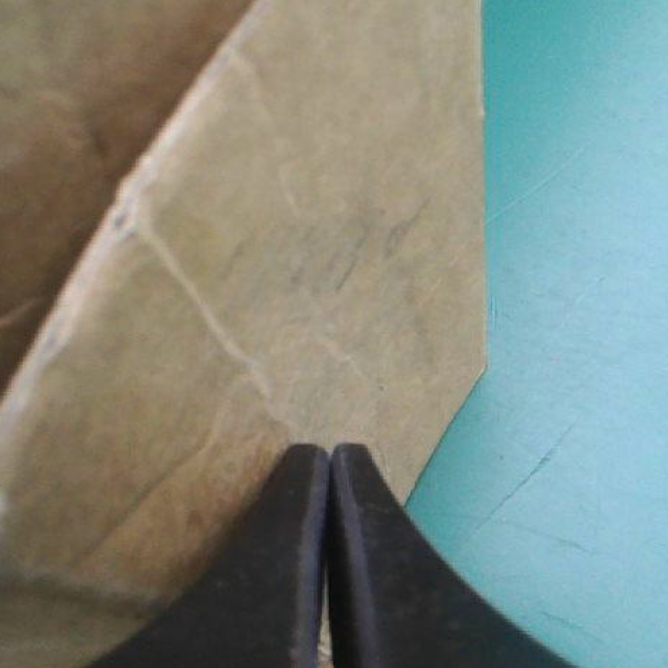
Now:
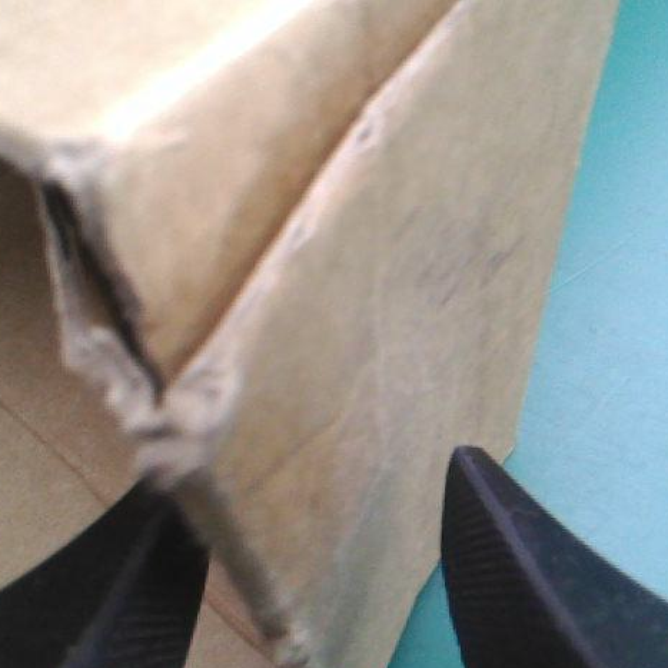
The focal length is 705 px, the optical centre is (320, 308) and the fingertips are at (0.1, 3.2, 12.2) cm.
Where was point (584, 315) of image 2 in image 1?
[553, 220]
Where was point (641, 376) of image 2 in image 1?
[613, 275]
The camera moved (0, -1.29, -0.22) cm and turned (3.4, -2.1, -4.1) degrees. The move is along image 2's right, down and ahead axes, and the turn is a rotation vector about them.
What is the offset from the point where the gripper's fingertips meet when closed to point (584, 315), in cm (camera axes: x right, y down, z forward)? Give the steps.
In image 1: (553, 220)
Lens distortion: small
Corrected for the turn = (553, 220) rotated by (-3.4, 2.1, 4.1) degrees = (585, 279)
Disparity in y = 279 − 315 = -36 px
Pixels from centre = 279 − 308 = -29 px
Depth = (focal length × move down − pixels from centre × move ahead) / disparity = (705 × (-1.29) − (-29) × (-0.22)) / (-36) = (-909.45 − 6.38) / (-36) = -915.83 / (-36) = 25.4 cm
Right of the camera = (x − centre x) × depth / focal length = (584 − 320) × 25.4 / 705 = 9.5 cm
Down from the camera = (y − centre y) × depth / focal length = (315 − 308) × 25.4 / 705 = 0.3 cm
Offset = (right, down, depth) − fingertips = (9.5, 0.3, 25.4) − (0.1, 3.2, 12.2) = (9.4, -2.9, 13.2) cm
Would closing now pinch that exact spot? no
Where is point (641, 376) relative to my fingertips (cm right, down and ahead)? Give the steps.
In image 1: (613, 275)
Lens distortion: small
Corrected for the turn = (613, 275) rotated by (-3.4, 2.1, 4.1) degrees = (644, 339)
Disparity in y = 339 − 376 = -37 px
Pixels from centre = 339 − 308 = 31 px
Depth = (focal length × move down − pixels from centre × move ahead) / disparity = (705 × (-1.29) − 31 × (-0.22)) / (-37) = (-909.45 − (-6.82)) / (-37) = -902.63 / (-37) = 24.4 cm
Right of the camera = (x − centre x) × depth / focal length = (641 − 320) × 24.4 / 705 = 11.1 cm
Down from the camera = (y − centre y) × depth / focal length = (376 − 308) × 24.4 / 705 = 2.4 cm
Offset = (right, down, depth) − fingertips = (11.1, 2.4, 24.4) − (0.1, 3.2, 12.2) = (11.0, -0.8, 12.2) cm
Would closing now pinch that exact spot? no
